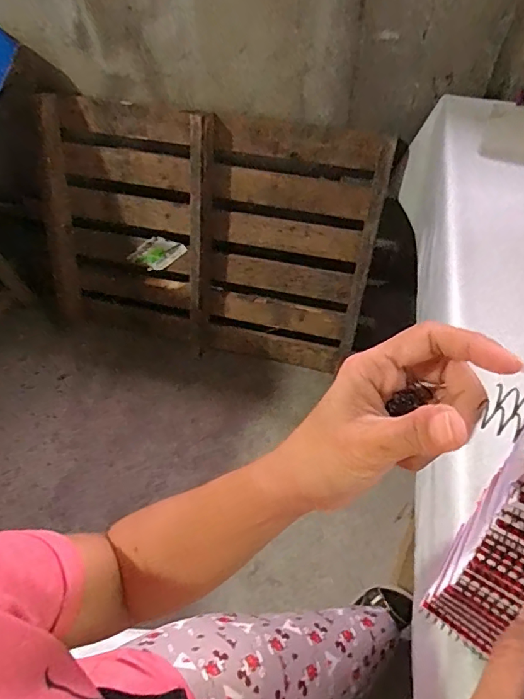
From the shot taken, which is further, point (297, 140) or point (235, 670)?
point (297, 140)

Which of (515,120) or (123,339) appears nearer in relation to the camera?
(515,120)

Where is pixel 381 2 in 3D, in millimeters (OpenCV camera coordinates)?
(249, -719, 992)

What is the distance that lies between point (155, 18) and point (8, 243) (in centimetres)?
77.7

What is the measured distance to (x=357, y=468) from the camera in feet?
0.725

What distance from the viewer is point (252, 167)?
1269 mm

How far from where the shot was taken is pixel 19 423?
1.402 m

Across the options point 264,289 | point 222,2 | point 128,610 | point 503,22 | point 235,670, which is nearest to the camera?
point 128,610

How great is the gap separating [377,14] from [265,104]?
314mm

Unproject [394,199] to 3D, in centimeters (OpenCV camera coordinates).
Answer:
(34.2, -38.7, 123.3)

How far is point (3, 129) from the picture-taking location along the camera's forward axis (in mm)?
1397

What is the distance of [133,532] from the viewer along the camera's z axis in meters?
0.342

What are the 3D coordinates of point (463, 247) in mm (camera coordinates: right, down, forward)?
(291, -148, 690)

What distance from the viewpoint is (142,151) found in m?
1.323

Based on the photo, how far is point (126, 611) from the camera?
0.331 meters

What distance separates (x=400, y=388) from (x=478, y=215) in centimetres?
63.0

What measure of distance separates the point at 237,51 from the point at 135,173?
0.416 m

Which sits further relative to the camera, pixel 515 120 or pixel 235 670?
pixel 515 120

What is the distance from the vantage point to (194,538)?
30.9 cm

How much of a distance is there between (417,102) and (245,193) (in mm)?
472

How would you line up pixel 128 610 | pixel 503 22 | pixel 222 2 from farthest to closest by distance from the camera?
pixel 222 2
pixel 503 22
pixel 128 610

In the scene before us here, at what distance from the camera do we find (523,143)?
87.8 centimetres

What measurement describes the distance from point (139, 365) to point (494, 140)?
1.130 metres
